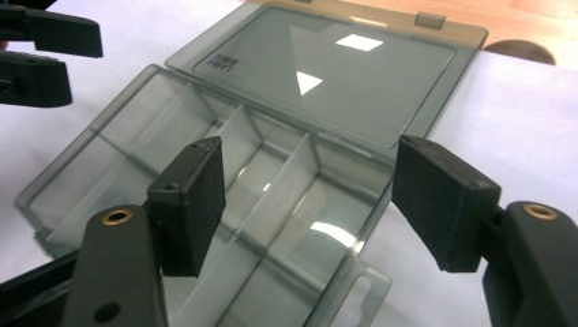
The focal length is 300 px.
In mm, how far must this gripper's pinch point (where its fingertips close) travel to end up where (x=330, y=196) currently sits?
71

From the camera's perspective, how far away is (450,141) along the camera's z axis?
179 millimetres

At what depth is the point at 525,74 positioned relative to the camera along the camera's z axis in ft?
0.615

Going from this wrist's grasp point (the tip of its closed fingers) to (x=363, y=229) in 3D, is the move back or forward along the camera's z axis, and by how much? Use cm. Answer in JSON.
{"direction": "forward", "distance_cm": 1.9}

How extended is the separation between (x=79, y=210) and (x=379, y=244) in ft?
0.571

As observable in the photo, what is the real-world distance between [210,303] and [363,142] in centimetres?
12.9

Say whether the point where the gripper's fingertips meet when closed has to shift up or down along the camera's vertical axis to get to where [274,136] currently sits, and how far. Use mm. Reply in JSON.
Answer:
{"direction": "up", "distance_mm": 28}

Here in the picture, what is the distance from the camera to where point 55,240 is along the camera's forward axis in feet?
0.550

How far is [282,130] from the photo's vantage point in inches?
8.21

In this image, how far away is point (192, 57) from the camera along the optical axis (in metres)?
0.254

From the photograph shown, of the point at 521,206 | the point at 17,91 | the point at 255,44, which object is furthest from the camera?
the point at 255,44

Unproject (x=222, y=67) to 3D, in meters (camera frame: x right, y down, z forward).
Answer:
(-0.052, -0.078, 0.237)

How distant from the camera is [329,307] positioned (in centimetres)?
11.9

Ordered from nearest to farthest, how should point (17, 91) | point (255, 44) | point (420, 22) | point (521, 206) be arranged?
point (521, 206), point (17, 91), point (420, 22), point (255, 44)

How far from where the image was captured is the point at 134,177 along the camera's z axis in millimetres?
194

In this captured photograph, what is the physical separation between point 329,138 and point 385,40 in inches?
4.88

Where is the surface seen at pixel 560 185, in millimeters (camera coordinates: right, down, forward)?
(142, 11, 152)

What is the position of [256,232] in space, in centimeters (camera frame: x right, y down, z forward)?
(-1.6, 3.5, 15.4)

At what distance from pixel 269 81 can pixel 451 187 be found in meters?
0.191

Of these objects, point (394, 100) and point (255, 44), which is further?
point (255, 44)

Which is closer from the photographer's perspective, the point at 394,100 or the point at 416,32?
the point at 394,100

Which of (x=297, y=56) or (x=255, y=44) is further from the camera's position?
(x=255, y=44)

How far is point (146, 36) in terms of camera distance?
0.323 m

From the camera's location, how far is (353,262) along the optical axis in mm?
127

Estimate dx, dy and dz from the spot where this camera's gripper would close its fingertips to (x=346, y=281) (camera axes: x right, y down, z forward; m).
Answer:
(0.016, 0.041, 0.011)

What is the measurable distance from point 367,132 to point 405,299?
0.100m

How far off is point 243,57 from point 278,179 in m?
0.153
